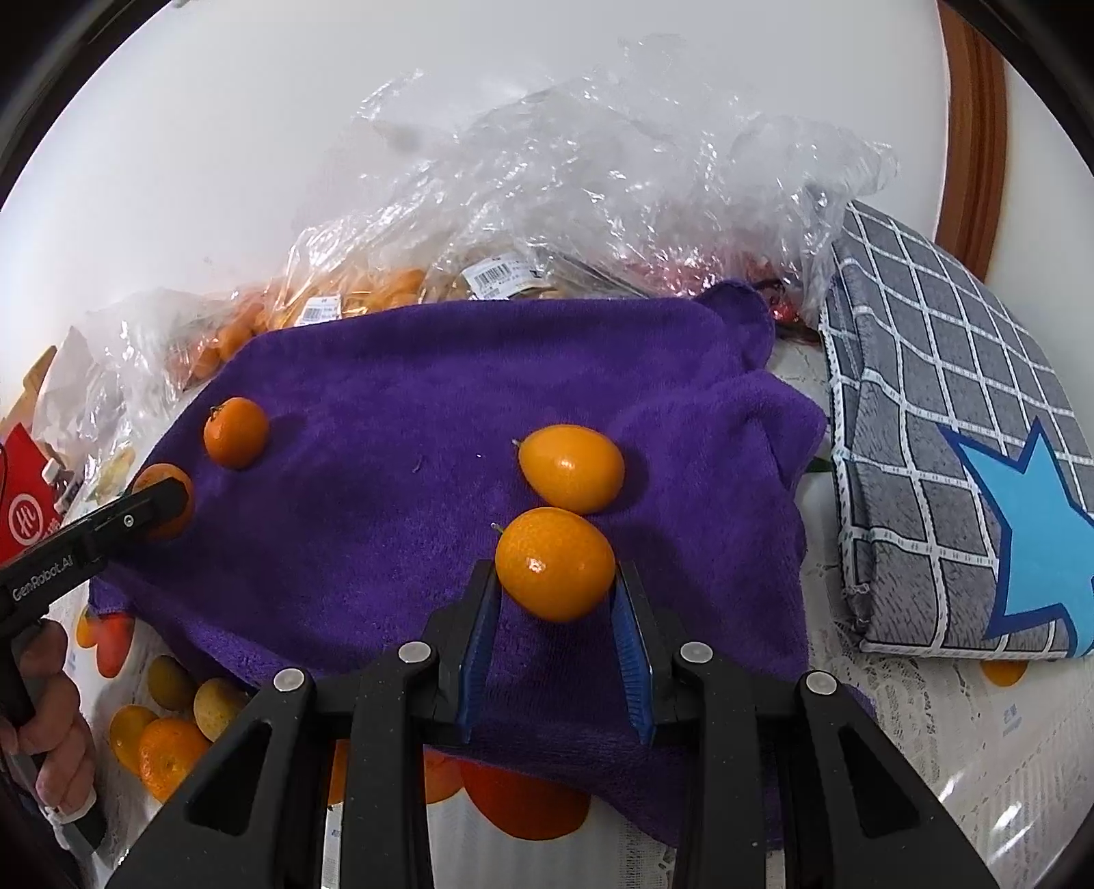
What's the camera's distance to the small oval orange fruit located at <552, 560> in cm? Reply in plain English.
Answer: In camera coordinates, the small oval orange fruit located at <552, 560> has a depth of 10.5 centimetres.
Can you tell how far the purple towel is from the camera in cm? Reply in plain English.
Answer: The purple towel lies at roughly 15.6 centimetres from the camera.
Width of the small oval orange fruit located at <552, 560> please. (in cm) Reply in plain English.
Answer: The span of the small oval orange fruit located at <552, 560> from edge to edge is 3.2 centimetres.
